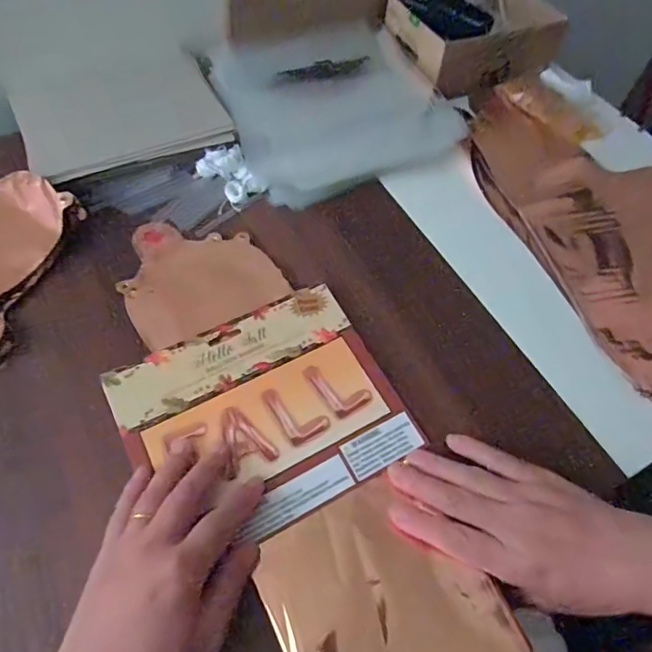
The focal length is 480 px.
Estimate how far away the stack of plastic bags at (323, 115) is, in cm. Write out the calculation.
Edges: (250, 171), (446, 102)
Actual size: about 22.8 cm
Apparent size = sqrt((446 - 250)^2 + (171 - 102)^2) = 208 px
Distance = focal length * actual size / apparent size = 480 * 22.8 / 208 = 52.6 cm
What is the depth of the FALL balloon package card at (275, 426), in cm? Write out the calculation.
Edges: (132, 467), (358, 335)
Actual size: about 19.4 cm
Apparent size = sqrt((358 - 132)^2 + (467 - 335)^2) = 262 px
Distance = focal length * actual size / apparent size = 480 * 19.4 / 262 = 35.5 cm
